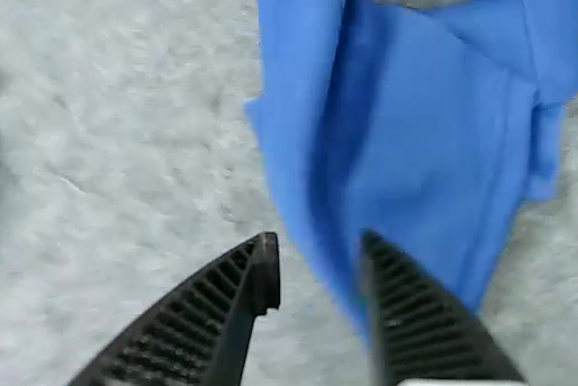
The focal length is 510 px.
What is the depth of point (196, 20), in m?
0.297
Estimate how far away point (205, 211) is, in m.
0.267
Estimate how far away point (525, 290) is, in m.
0.253
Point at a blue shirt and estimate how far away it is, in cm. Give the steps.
Pixel: (425, 125)
Endpoints: (251, 120), (562, 120)
Size in the image = 562 - 251 = 311 px
True size ≈ 16.0 cm
Depth = focal length * true size / size in the image = 510 * 16.0 / 311 = 26.2 cm
